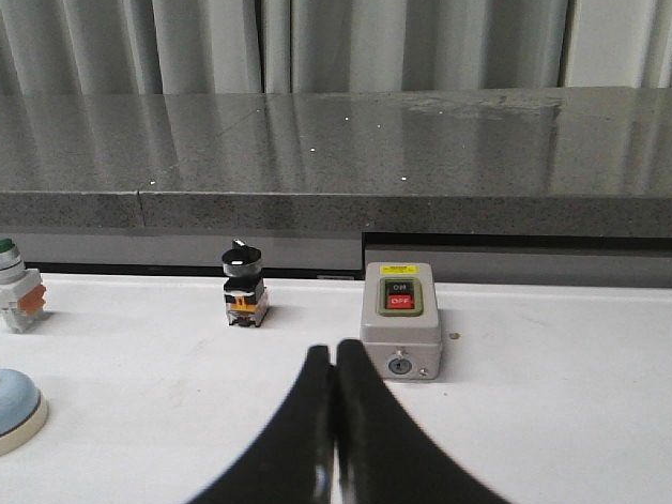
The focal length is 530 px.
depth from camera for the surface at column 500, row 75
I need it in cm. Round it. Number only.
104

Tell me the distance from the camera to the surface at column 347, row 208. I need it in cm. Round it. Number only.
50

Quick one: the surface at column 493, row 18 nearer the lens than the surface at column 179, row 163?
No

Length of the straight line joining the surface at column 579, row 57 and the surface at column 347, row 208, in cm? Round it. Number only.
74

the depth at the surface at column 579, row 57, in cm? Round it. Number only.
99

